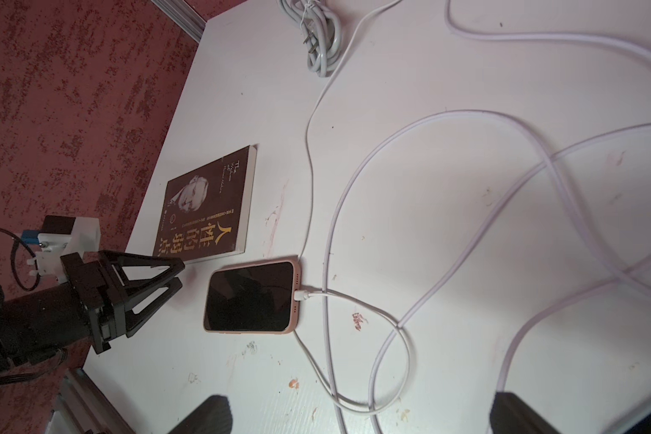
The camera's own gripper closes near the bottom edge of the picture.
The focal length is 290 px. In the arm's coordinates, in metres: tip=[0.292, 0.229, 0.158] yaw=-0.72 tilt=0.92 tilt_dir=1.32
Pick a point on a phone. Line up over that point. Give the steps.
Phone: pixel (250, 293)
Spot straight below the gripper: (457, 380)
Gap right in the image ≈ -0.224 m
Gap up in the image ≈ 0.078 m
Image right, in the arm's axes = (cos(yaw), sin(yaw)) = (cos(-0.72), sin(-0.72)) = (0.752, -0.659)
Image up, in the arm's axes = (-sin(yaw), cos(yaw)) = (0.659, 0.752)
Move = gap right × image right + gap up × image up = -0.224 × (0.752, -0.659) + 0.078 × (0.659, 0.752) = (-0.117, 0.206) m
Target = tip + move = (0.292, 0.229) + (-0.117, 0.206) = (0.175, 0.435) m
Distance to move = √((-0.117)² + 0.206²) = 0.237 m
Lined up before moving (within 0.02 m)? 0.237 ≥ 0.02, so no
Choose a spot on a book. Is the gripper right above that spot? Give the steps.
Book: pixel (205, 208)
Spot straight below the gripper: (457, 380)
Gap right in the image ≈ -0.337 m
Gap up in the image ≈ 0.204 m
Image right, in the arm's axes = (cos(yaw), sin(yaw)) = (cos(-0.72), sin(-0.72)) = (0.752, -0.659)
Image up, in the arm's axes = (-sin(yaw), cos(yaw)) = (0.659, 0.752)
Move = gap right × image right + gap up × image up = -0.337 × (0.752, -0.659) + 0.204 × (0.659, 0.752) = (-0.119, 0.375) m
Target = tip + move = (0.292, 0.229) + (-0.119, 0.375) = (0.173, 0.604) m
Distance to move = √((-0.119)² + 0.375²) = 0.393 m
Lined up (within 0.02 m)? 0.393 ≥ 0.02, so no
